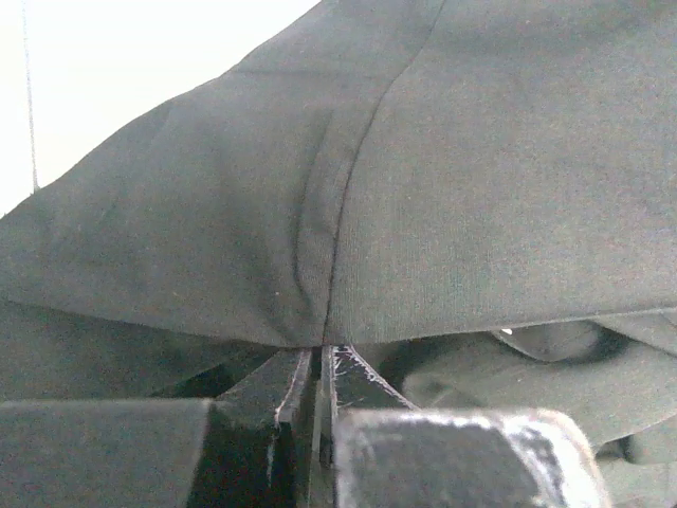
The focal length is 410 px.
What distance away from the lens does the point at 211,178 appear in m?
0.120

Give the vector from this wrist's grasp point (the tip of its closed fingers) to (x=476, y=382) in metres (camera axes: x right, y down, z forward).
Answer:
(0.057, 0.021, 0.002)

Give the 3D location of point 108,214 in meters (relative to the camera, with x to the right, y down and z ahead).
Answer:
(-0.069, -0.013, 0.120)

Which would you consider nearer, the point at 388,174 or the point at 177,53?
the point at 388,174

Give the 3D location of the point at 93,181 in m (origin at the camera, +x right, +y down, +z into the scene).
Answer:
(-0.077, -0.023, 0.125)

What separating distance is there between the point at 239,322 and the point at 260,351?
0.018 m

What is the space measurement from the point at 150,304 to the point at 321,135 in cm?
6.8

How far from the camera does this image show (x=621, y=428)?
15.3cm

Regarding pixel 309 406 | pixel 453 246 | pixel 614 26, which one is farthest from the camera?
pixel 614 26

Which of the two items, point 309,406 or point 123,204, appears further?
point 123,204

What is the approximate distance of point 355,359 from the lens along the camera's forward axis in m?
0.102

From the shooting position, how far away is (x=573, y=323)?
14.9cm

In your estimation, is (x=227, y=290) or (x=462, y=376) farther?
(x=462, y=376)

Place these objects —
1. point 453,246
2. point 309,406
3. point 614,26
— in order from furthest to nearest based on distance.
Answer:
point 614,26
point 453,246
point 309,406

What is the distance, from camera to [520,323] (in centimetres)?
11.6

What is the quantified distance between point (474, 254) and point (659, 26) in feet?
0.349

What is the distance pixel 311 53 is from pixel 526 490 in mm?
138

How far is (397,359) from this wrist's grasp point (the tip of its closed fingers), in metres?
0.031

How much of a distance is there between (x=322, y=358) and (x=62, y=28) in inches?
5.86

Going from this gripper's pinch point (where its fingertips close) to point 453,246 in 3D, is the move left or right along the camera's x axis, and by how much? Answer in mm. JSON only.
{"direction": "right", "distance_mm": 40}

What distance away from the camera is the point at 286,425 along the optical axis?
0.061 m

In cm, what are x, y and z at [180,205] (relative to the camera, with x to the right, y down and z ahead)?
(-4.7, -1.5, 11.9)

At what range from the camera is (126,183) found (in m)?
0.123

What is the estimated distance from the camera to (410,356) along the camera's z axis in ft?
0.499

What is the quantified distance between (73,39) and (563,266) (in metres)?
0.184

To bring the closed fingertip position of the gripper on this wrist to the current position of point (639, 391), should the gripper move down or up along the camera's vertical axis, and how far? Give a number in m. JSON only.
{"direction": "down", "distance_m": 0.025}

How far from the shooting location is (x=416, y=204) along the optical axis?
4.72 inches
